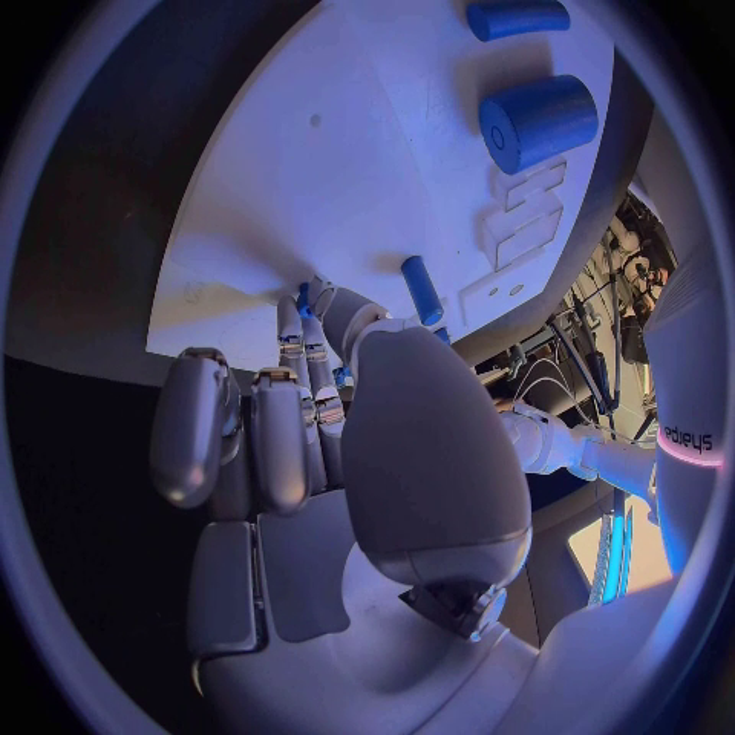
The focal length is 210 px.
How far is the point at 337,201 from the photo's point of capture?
0.095 metres

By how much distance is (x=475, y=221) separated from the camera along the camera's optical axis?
0.127m

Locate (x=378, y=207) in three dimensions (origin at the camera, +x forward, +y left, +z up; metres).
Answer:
(0.104, -0.009, 0.072)

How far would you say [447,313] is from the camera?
0.237m

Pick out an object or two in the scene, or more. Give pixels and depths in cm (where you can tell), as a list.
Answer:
- peg (421, 287): 12.6 cm
- thick cylinder (536, 124)

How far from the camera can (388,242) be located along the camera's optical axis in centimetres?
12.8

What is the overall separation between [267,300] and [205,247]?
0.056 m

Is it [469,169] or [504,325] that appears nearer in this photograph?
[469,169]

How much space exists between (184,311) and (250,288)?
5.8 centimetres

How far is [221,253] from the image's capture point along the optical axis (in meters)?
0.094

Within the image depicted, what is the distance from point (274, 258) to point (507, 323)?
0.454 metres

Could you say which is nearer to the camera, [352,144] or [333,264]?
[352,144]

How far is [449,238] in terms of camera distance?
5.44 inches

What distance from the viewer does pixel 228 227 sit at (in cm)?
8.4

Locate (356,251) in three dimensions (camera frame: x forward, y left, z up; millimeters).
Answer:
(127, 4, 60)

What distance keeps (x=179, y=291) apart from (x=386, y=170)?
0.461ft

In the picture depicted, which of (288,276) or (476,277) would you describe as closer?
(288,276)

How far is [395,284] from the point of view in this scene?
0.166 m
